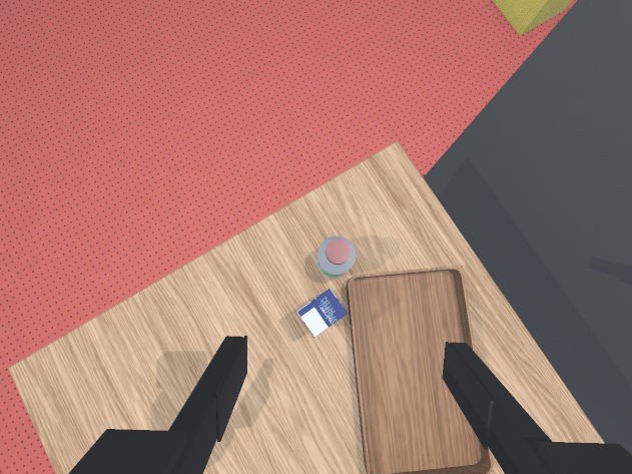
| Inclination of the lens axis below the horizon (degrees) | 80 degrees |
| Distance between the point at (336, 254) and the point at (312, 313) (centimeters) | 7.5 centimetres |
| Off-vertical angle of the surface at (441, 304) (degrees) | 90 degrees |
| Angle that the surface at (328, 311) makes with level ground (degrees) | 0 degrees |
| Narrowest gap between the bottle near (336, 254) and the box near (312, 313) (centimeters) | 2.0 centimetres |
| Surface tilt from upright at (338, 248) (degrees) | 90 degrees |
